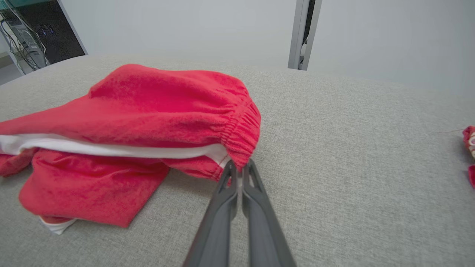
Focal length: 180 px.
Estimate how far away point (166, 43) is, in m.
0.683
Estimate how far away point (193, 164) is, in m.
0.112
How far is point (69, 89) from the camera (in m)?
0.298
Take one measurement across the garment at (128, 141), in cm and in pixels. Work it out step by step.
Real size: about 9.7 cm
Endpoints: (100, 81), (152, 192)
Size in pixels = sqrt((152 - 100)^2 + (192 - 81)^2) = 123 px
